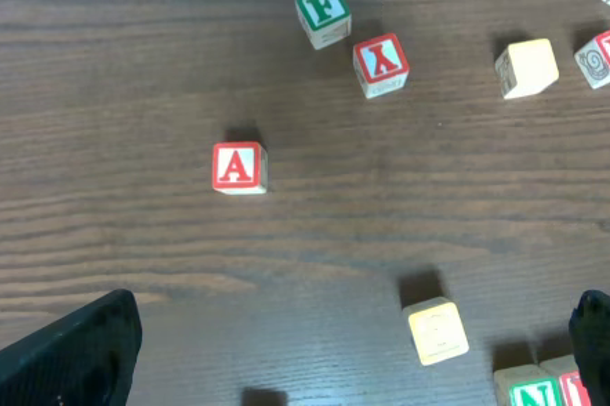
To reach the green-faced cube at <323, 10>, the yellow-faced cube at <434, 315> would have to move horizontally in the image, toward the left.
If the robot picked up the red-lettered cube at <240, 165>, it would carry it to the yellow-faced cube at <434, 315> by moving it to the right in the frame.
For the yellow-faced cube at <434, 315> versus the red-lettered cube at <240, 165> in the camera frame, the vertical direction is down.
